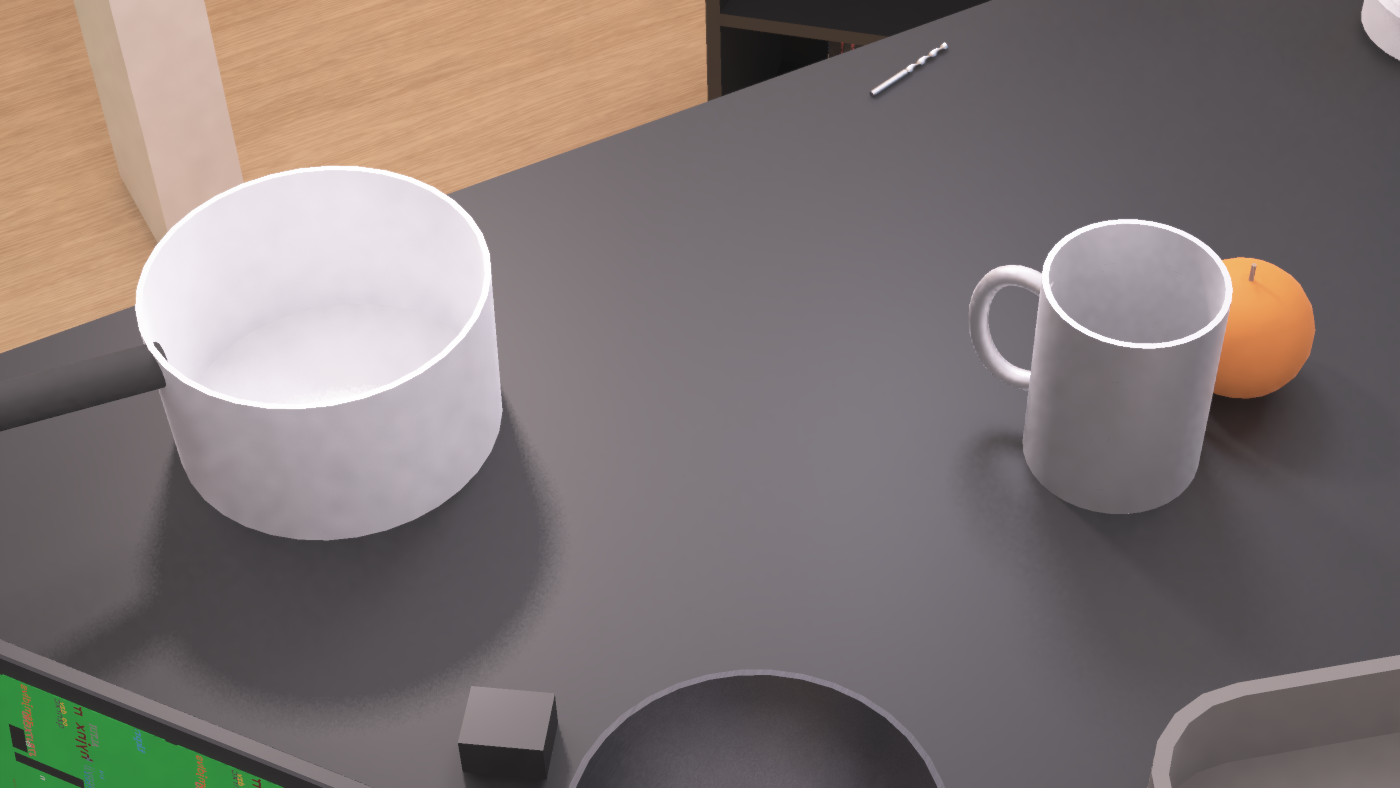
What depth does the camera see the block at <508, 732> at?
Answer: 100.0 centimetres
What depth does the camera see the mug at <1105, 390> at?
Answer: 105.2 centimetres
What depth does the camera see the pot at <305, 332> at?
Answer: 120.4 centimetres
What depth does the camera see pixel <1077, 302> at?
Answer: 111.7 centimetres
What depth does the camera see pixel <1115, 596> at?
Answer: 107.4 centimetres
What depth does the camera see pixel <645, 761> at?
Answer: 98.3 centimetres
